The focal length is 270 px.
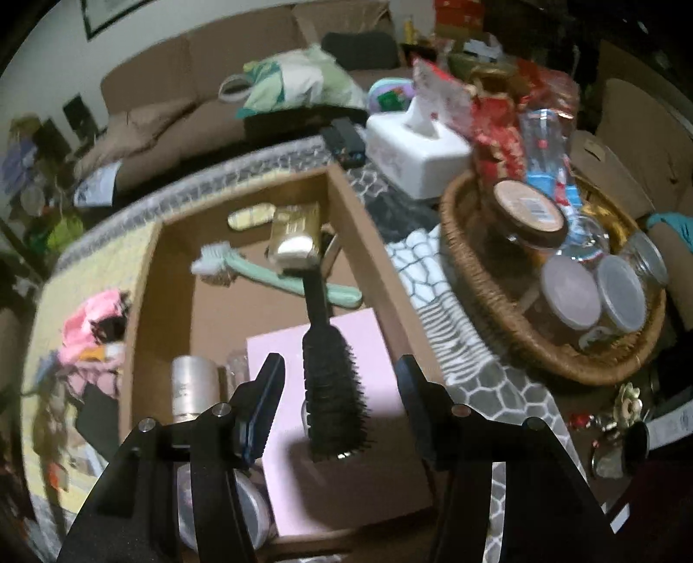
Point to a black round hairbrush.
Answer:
(331, 373)

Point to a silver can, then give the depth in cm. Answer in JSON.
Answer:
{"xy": [193, 390], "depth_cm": 19.4}

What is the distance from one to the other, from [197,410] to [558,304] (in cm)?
31.9

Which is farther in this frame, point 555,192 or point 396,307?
point 555,192

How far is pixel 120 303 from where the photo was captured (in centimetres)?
30.6

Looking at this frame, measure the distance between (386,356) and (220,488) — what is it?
0.564 ft

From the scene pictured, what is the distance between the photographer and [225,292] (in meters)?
0.304

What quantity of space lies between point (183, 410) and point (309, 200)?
26.3 cm

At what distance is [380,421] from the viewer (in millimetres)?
175

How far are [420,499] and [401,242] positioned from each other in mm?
283

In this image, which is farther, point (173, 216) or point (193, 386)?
point (173, 216)

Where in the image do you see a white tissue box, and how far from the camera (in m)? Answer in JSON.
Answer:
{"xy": [416, 147], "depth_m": 0.305}

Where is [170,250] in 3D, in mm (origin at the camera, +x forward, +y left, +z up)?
(273, 203, 45)

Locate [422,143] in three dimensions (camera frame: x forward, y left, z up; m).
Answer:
(0.310, -0.112, 0.195)

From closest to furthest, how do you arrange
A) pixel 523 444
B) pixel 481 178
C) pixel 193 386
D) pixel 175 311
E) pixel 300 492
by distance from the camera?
pixel 523 444 → pixel 300 492 → pixel 193 386 → pixel 175 311 → pixel 481 178

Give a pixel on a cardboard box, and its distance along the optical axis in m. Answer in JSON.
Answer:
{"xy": [360, 225], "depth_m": 0.221}

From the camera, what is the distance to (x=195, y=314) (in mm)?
290

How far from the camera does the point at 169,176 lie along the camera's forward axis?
825 millimetres

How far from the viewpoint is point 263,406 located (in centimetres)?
8.0

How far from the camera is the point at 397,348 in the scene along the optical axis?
7.35 inches

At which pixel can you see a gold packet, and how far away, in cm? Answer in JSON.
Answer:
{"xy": [297, 236], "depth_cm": 26.6}

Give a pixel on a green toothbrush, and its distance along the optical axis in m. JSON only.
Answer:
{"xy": [277, 277], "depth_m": 0.291}

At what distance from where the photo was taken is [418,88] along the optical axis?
0.364m
